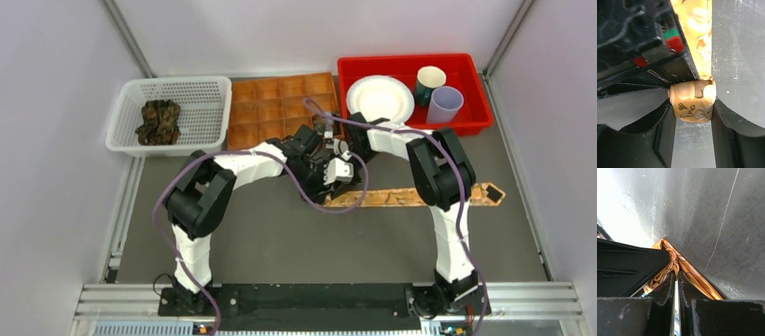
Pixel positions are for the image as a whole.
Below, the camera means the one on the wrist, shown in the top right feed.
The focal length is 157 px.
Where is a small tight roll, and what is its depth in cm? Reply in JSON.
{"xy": [693, 100], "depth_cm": 11.6}
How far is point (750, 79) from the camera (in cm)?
16.0
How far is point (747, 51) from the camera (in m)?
0.15
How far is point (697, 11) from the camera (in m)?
0.12
